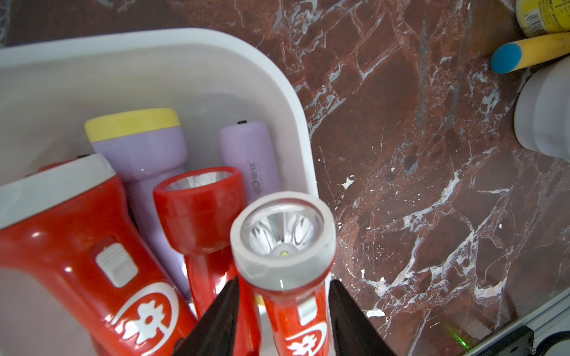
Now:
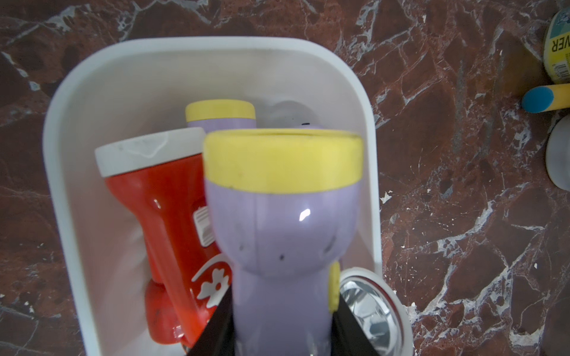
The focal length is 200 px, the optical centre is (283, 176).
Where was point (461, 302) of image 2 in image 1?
[429, 269]
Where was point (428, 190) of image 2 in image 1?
[392, 169]
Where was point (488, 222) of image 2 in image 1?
[455, 192]
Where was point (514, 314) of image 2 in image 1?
[479, 271]
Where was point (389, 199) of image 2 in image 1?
[351, 184]
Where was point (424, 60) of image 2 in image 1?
[381, 24]
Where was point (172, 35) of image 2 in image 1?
[64, 27]
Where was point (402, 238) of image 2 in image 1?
[367, 220]
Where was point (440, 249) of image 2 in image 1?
[407, 225]
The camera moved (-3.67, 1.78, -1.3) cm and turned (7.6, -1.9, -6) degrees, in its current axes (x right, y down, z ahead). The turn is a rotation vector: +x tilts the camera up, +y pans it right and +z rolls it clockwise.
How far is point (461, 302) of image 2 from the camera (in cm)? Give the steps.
Match in image 1: (429, 269)
Lens distortion: small, but non-square pixels can throw off triangulation
Depth ≈ 23.5 cm
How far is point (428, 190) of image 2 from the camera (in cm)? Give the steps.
Match in image 1: (392, 169)
Lens distortion: small
Without the rotation = (392, 169) rotated by (-7.6, 1.9, 6) degrees = (400, 208)
Disparity in x = 400 - 428 = -28 px
Pixels from centre = 400 - 283 = 117 px
Depth = (focal length * move right - pixels from centre * move ahead) / disparity = (200 * (-3.67) - 117 * (-1.3)) / (-28) = (-734 - (-152.1)) / (-28) = -581.9 / (-28) = 20.8 cm
